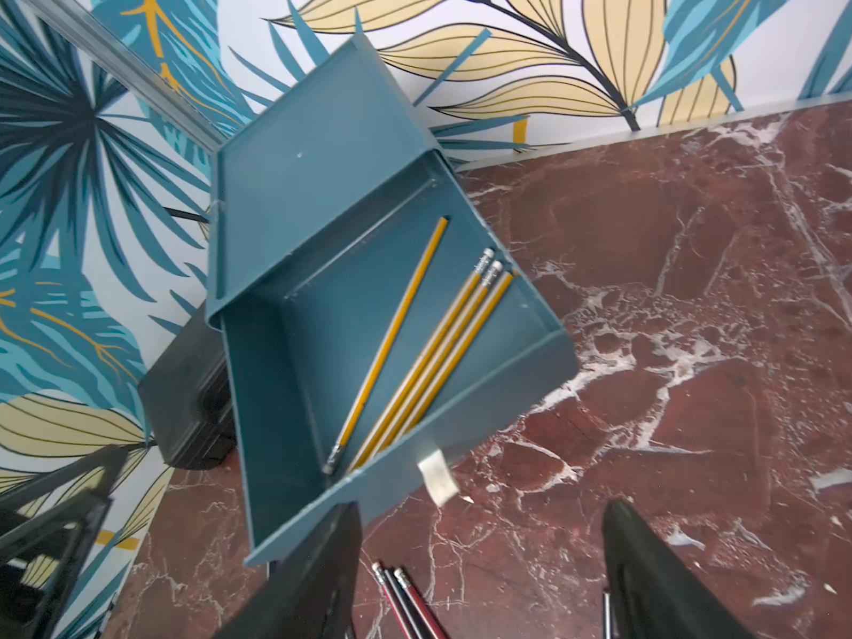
**Question:** You're looking through the wrist camera. How would you move to aim straight at the yellow pencil located at <442, 223>, in centimeters? Return JSON. Use signs: + is right and up.
**Answer:** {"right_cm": -3.0, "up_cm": 2.2}

**Question:** You're looking through the wrist camera. How would you move to aim straight at the red-striped pencil located at <407, 584>, in centimeters? Return JSON. Positive means right and up.
**Answer:** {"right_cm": -6.8, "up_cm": -27.0}

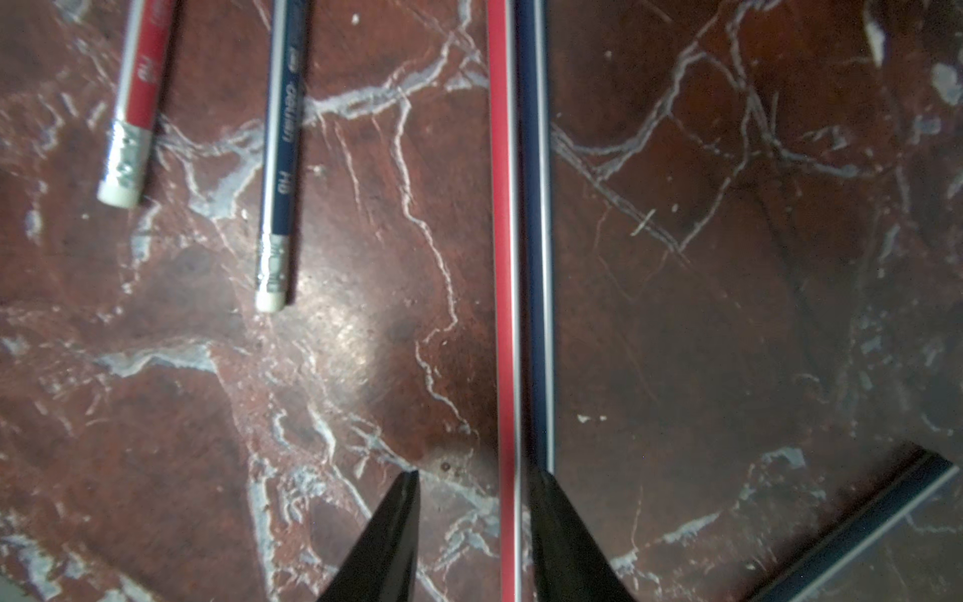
**Question:** You're looking through the wrist camera. How would you move to aim straight at the red-striped pencil located at <142, 109>, in centimeters? Return JSON. Count right and up as positive.
**Answer:** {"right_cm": -8.1, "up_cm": 8.9}

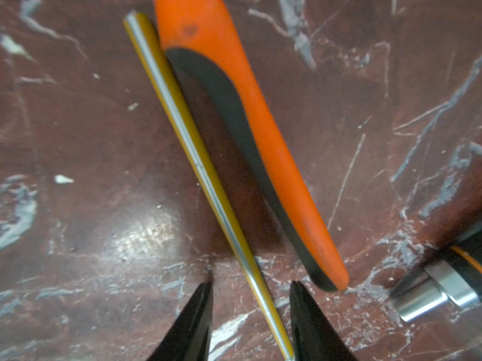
**Question:** You're looking through the wrist camera. How would you move to aim straight at the yellow pencil located at <136, 21>, in centimeters? Return JSON. Positive means right and up.
**Answer:** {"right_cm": -3.4, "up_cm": 9.9}

